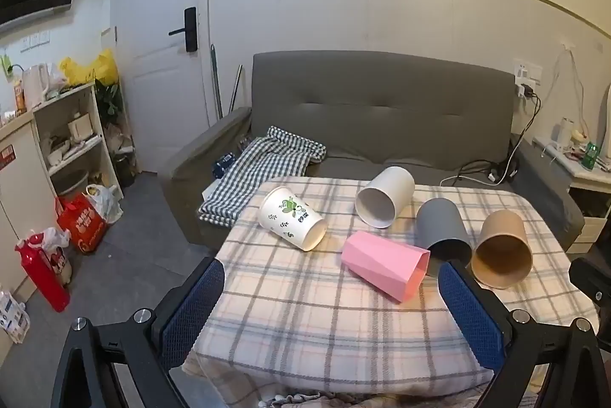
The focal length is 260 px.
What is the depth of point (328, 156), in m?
1.099
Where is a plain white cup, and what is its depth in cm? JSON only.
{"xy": [381, 200], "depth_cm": 41.5}
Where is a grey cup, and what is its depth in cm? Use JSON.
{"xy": [440, 228], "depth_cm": 30.9}
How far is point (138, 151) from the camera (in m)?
1.566
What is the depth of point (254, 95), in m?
1.086
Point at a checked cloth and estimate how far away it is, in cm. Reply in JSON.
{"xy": [282, 153], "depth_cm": 98.8}
